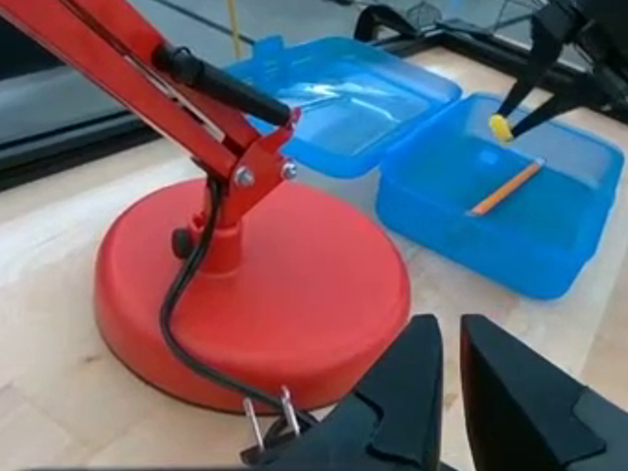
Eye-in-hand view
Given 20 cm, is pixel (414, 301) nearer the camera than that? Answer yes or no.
No
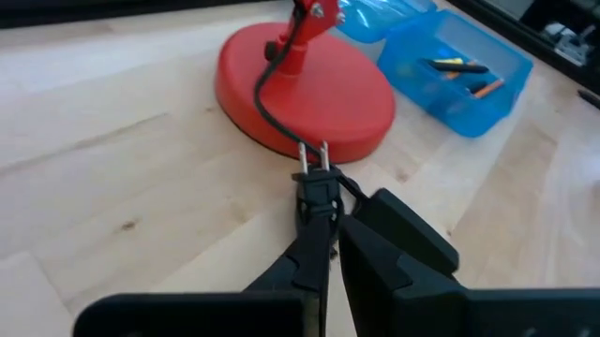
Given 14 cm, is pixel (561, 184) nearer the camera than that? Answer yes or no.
No
